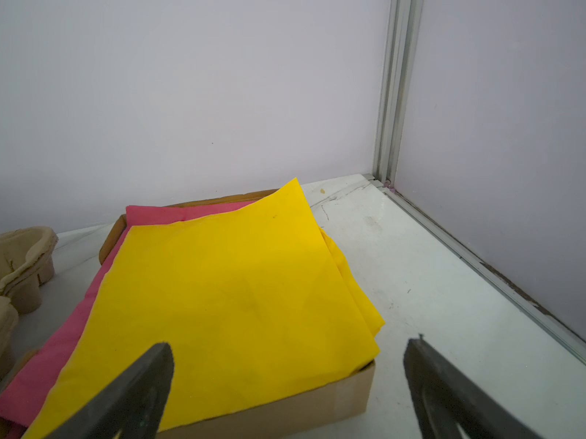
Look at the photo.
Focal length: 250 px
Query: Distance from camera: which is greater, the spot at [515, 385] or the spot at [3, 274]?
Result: My answer is the spot at [3, 274].
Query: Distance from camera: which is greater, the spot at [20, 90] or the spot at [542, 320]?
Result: My answer is the spot at [20, 90].
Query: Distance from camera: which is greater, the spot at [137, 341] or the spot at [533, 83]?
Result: My answer is the spot at [533, 83].
